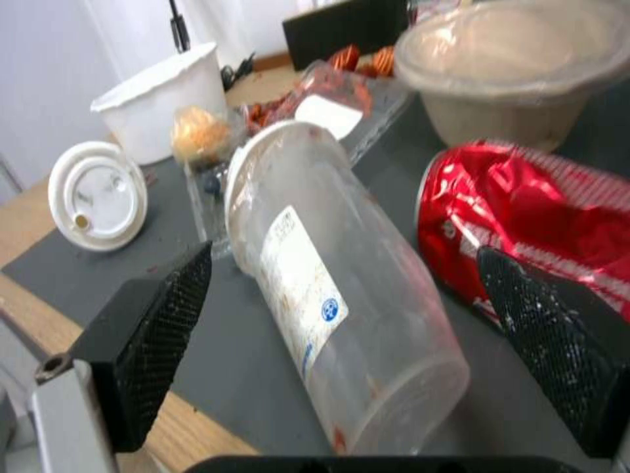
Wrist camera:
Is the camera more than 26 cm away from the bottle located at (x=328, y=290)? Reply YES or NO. NO.
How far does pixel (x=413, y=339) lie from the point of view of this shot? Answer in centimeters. Roughly 12.0 cm.
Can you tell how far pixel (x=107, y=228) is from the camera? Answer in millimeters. It's about 352 mm away.
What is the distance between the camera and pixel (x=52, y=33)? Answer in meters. Roughly 1.104 m.
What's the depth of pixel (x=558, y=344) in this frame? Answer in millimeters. I'd estimate 82 mm.
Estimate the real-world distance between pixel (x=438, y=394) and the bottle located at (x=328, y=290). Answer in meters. Close to 0.053 m.
